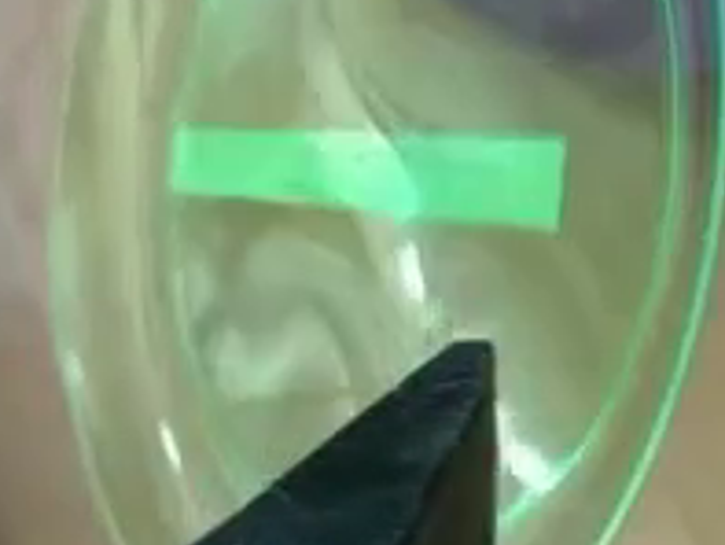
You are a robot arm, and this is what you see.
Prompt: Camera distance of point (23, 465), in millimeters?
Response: Approx. 364 mm.

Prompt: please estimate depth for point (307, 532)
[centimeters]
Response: Approx. 7.2 cm.

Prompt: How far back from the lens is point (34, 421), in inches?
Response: Approx. 14.4 in.

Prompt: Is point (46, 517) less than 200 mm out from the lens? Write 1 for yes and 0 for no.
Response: 0

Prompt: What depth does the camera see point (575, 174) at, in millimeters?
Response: Approx. 159 mm.

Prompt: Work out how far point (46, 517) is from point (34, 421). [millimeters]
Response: Approx. 29 mm.

